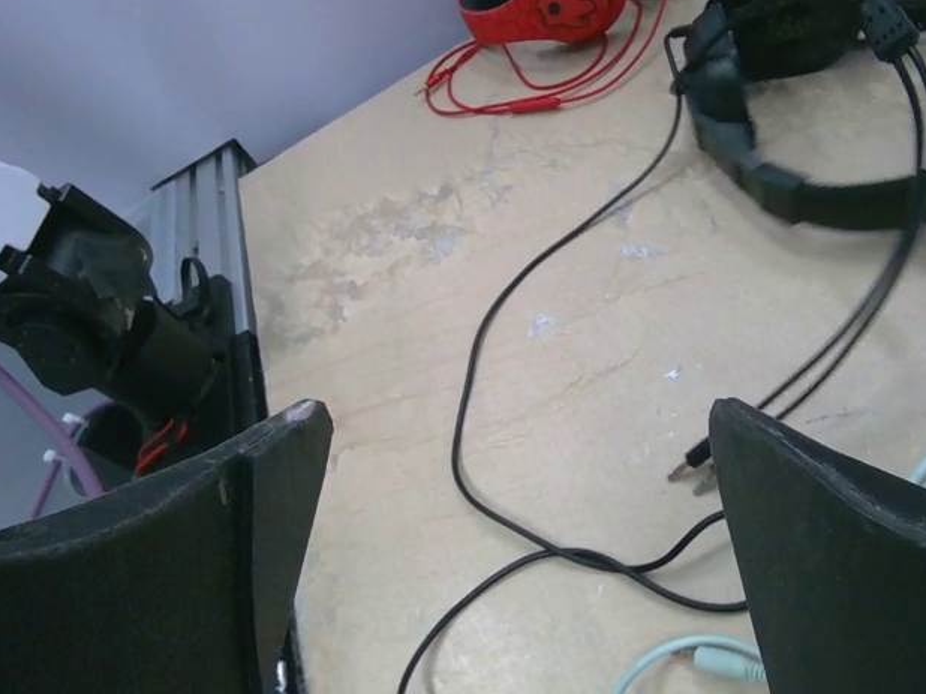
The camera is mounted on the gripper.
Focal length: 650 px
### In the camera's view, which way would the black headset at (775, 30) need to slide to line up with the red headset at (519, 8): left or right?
left

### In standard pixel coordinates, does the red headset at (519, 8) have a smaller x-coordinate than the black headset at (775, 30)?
yes

